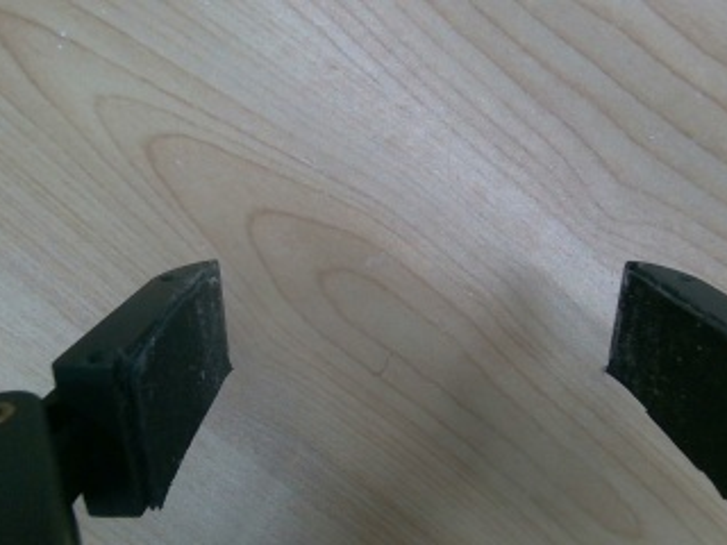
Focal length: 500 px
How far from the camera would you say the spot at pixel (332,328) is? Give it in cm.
12.1 cm.

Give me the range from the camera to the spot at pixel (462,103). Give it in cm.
11.7 cm.

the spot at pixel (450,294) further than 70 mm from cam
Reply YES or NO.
YES.

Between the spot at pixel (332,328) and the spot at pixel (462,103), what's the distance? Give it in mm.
63 mm.

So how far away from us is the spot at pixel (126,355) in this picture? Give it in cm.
6.5 cm.

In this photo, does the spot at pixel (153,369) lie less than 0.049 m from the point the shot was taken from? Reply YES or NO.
NO.

